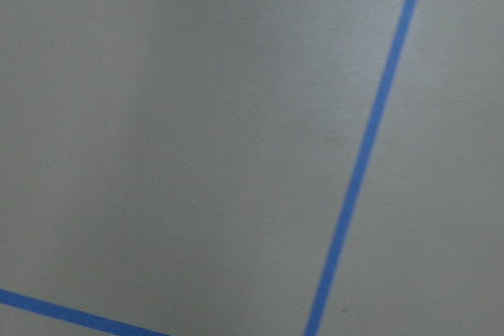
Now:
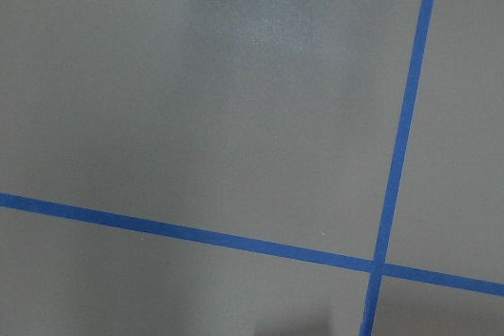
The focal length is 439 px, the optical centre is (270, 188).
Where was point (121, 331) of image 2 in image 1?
out of view
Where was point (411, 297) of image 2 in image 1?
out of view
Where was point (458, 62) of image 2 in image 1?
out of view
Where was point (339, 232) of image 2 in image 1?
out of view
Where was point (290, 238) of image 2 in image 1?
out of view
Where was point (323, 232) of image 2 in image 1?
out of view
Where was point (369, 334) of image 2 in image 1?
out of view
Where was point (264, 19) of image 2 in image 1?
out of view
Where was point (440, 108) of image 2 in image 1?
out of view
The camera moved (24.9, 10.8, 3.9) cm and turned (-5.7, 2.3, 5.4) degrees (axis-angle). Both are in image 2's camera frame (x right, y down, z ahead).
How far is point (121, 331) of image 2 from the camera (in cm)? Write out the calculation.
In image 1: out of view, so can't triangulate
Depth by eye: about 32.7 cm
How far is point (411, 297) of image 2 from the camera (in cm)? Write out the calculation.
In image 1: out of view, so can't triangulate
Depth by eye: about 34.7 cm
